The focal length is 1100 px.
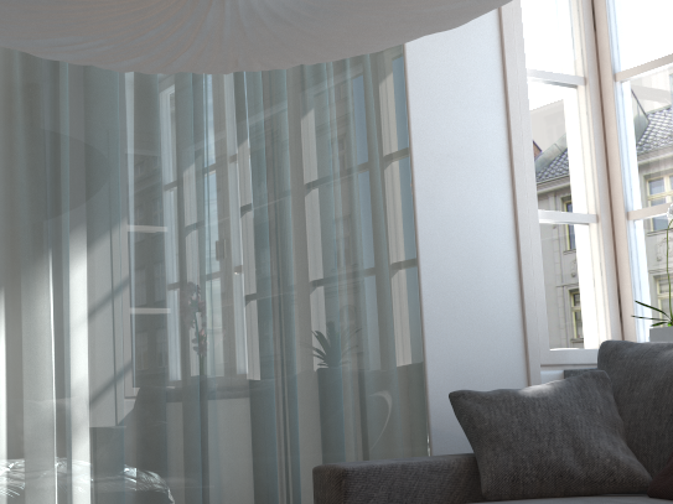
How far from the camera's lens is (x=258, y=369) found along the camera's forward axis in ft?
10.7

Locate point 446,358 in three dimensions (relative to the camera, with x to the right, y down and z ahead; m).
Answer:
(0.36, 0.35, 3.69)

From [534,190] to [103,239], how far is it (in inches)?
67.0

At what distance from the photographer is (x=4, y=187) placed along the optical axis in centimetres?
287

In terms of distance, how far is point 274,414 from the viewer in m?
3.27

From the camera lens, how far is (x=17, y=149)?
2.91m

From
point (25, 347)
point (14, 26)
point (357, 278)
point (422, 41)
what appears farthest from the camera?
point (422, 41)

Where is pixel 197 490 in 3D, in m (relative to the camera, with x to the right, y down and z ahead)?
(-0.39, 0.68, 3.08)

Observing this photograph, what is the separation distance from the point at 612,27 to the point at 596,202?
19.6m

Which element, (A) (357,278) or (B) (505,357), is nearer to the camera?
(A) (357,278)

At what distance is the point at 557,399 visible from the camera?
325 centimetres

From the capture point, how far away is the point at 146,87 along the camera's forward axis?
10.4 feet

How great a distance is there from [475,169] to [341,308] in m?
0.78

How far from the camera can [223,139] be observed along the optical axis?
3303 millimetres

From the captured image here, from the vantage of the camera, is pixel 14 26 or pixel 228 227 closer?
pixel 14 26

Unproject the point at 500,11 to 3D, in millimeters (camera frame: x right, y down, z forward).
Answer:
(586, -869, 4066)

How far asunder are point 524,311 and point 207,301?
49.6 inches

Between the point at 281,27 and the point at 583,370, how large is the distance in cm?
219

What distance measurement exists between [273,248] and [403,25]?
1271mm

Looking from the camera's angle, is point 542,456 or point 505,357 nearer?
point 542,456

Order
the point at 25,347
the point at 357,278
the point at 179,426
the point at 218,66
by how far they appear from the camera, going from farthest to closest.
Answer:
the point at 357,278, the point at 179,426, the point at 25,347, the point at 218,66

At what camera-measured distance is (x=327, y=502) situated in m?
2.98

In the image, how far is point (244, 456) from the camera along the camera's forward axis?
3185 millimetres
